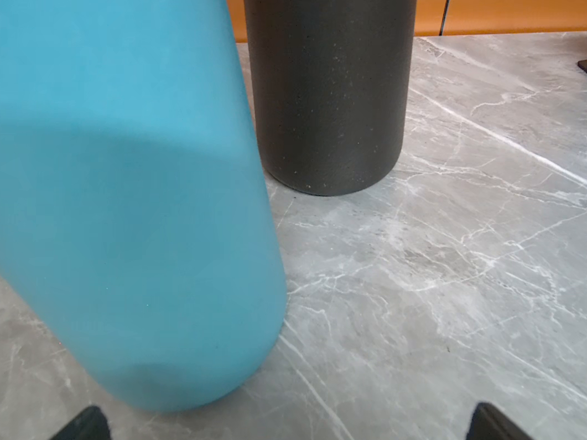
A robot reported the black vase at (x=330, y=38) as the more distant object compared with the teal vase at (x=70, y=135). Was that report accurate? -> yes
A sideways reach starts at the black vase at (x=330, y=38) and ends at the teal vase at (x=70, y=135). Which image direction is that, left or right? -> left
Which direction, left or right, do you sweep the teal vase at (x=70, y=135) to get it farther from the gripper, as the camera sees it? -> left
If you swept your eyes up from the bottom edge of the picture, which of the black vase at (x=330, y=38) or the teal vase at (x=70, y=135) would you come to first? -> the teal vase
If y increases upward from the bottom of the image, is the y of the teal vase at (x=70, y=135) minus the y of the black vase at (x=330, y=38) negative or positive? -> negative
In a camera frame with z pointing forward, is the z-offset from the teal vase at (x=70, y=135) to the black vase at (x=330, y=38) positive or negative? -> positive
